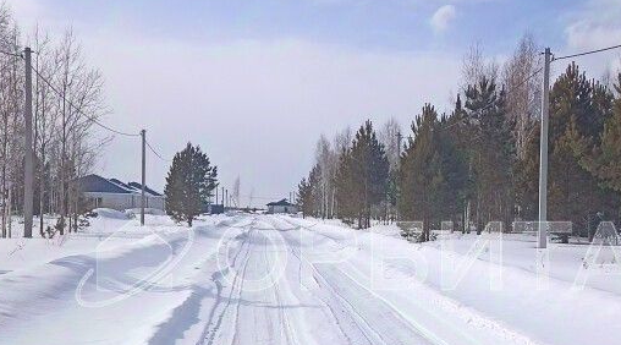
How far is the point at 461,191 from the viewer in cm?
3860

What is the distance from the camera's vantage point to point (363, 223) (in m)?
55.4

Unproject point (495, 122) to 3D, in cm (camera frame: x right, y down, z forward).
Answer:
(1059, -282, 4089)

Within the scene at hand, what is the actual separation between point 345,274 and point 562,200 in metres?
15.7

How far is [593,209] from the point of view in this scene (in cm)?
3236

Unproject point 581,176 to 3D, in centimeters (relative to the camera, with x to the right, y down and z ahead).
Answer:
(1195, 20, 3144)

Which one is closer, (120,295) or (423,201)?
(120,295)

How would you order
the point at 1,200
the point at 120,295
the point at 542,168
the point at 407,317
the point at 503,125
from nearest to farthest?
the point at 407,317 → the point at 120,295 → the point at 542,168 → the point at 1,200 → the point at 503,125

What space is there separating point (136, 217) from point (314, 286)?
195ft

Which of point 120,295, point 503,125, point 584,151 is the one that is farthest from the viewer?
point 503,125

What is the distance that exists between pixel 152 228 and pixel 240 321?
109 feet

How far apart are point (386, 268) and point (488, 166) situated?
64.6 feet

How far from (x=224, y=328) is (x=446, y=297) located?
4987 mm

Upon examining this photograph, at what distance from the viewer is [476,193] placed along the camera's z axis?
41.0m

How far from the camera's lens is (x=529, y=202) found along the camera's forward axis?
112ft

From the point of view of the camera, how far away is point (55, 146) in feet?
141

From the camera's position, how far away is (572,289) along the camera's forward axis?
13.3 meters

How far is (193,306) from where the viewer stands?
45.4 ft

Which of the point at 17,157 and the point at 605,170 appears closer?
the point at 605,170

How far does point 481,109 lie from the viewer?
41.7 metres

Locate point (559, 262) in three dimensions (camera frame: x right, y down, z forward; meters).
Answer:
(6.79, 2.45, 19.59)

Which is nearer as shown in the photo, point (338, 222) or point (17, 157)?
point (17, 157)

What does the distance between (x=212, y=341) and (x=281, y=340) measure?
96 cm
